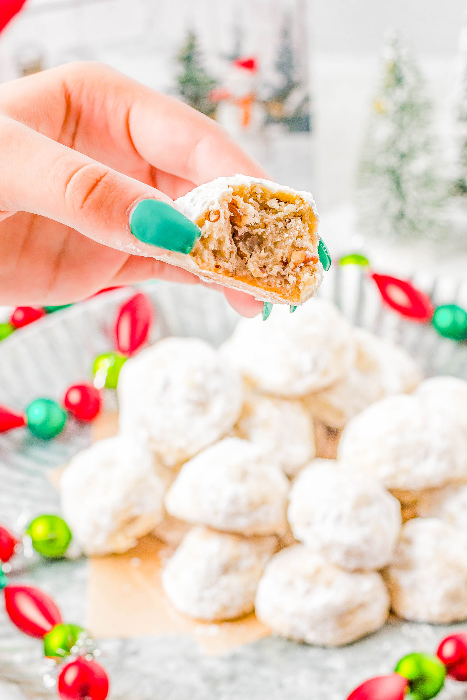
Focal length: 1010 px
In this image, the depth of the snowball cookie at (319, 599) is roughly 12 inches.
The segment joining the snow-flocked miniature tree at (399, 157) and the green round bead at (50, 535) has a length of 11 inches.
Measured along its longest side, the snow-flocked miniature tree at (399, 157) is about 4 inches.
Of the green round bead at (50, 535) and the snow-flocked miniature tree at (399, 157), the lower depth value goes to the green round bead.
